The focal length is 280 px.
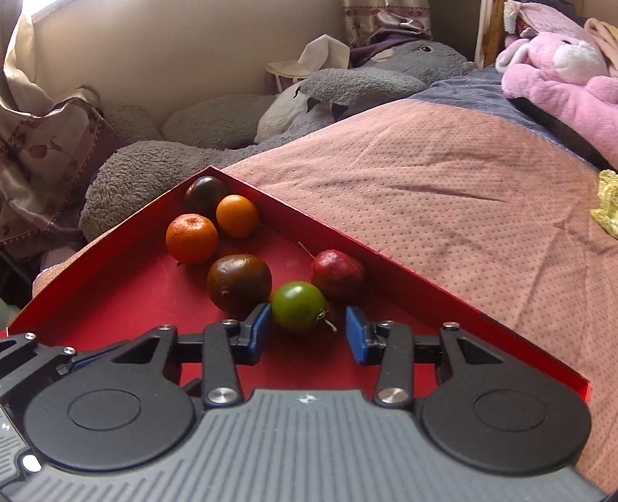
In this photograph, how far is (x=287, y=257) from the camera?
0.21 metres

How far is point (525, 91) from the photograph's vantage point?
0.33 m

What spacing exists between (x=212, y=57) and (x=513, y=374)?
119.2 cm

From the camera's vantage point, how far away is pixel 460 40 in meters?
0.95

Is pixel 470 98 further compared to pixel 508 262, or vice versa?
pixel 470 98

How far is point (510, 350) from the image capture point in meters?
0.13

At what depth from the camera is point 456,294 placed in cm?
18.0

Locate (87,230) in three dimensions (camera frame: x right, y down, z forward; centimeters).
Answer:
(-50.5, -2.8, 51.3)

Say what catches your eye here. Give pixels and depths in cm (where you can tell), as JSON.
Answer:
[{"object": "thin stalk", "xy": [306, 250], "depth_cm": 21.0}, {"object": "shallow red tray", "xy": [128, 270], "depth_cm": 20.7}, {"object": "grey plush toy", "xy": [348, 85], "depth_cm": 65.4}, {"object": "larger orange", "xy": [192, 238], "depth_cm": 19.1}, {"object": "pink plush toy", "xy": [560, 77]}, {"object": "brown-purple plum", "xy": [238, 283], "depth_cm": 16.1}]

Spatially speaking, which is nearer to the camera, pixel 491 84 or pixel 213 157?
pixel 491 84

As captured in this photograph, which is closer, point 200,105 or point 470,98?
point 470,98

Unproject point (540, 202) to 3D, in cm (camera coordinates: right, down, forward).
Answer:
(23.9, -4.2, 22.7)

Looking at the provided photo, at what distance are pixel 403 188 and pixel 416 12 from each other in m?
1.26

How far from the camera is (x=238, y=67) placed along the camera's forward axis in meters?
0.98

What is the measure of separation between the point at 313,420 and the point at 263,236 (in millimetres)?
183

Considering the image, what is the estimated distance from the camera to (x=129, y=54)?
2.240 feet

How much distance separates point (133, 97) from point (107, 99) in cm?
10.0

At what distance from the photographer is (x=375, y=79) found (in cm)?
67.4
